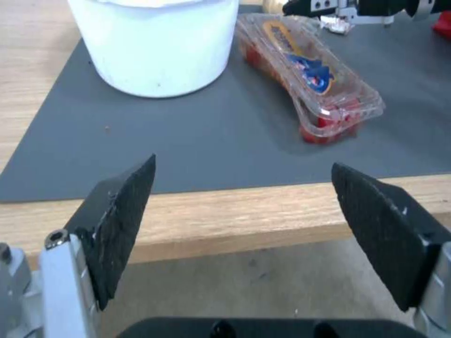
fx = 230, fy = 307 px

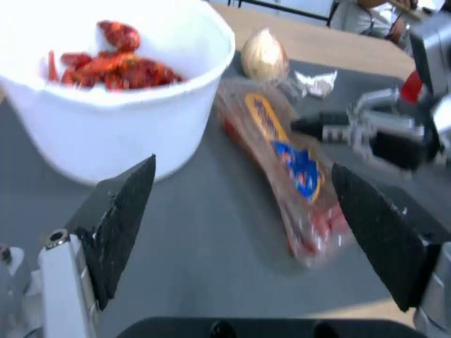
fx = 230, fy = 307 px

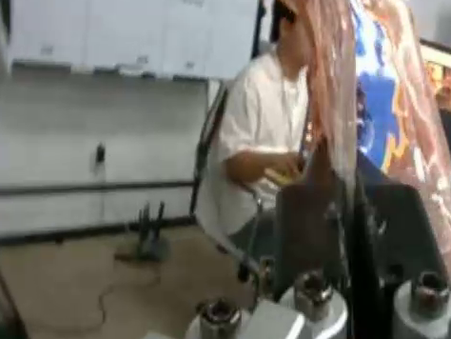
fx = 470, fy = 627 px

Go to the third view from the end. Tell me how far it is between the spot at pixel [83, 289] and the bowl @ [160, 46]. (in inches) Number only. 7.9
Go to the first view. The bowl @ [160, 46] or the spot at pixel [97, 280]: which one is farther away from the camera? bowl @ [160, 46]
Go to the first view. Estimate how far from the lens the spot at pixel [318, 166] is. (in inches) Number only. 8.9
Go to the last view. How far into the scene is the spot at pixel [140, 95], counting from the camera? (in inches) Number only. 125.5
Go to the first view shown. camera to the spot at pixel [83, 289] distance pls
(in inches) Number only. 2.6
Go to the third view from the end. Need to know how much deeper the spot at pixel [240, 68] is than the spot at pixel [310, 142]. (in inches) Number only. 2.9
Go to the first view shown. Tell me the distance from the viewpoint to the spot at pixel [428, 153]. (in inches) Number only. 9.7
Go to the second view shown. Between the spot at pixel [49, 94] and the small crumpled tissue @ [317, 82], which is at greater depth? small crumpled tissue @ [317, 82]
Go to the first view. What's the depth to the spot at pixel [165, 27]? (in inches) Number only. 8.5
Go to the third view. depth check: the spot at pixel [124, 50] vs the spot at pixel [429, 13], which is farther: spot at pixel [429, 13]
